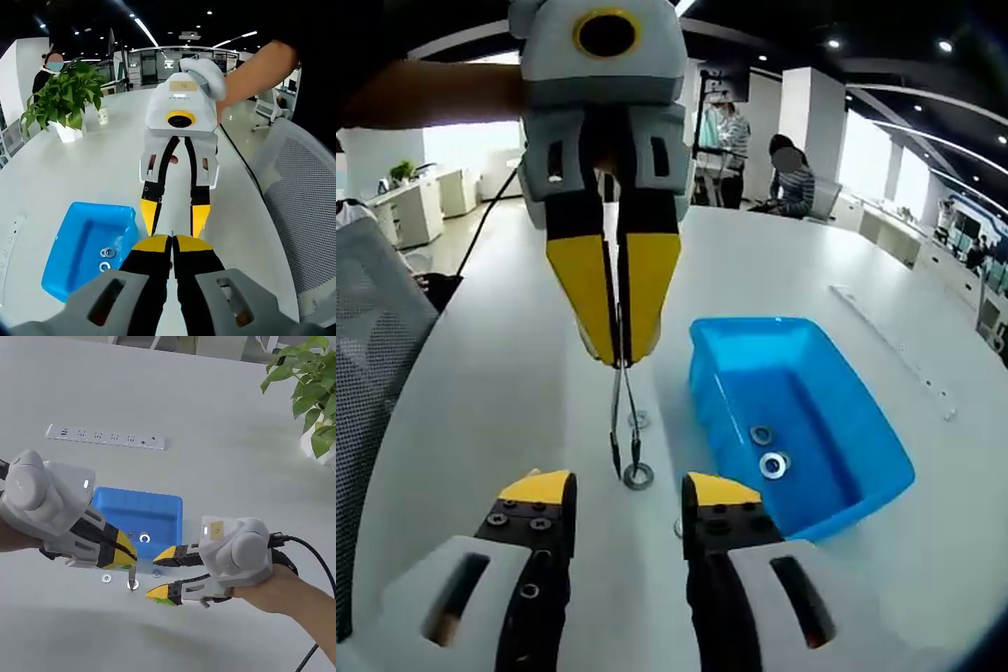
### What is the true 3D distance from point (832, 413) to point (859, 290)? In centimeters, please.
Roughly 37.1 centimetres.

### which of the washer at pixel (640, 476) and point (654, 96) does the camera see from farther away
The washer at pixel (640, 476) is the farther one.

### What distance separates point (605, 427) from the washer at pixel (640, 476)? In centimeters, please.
4.5 centimetres or so.

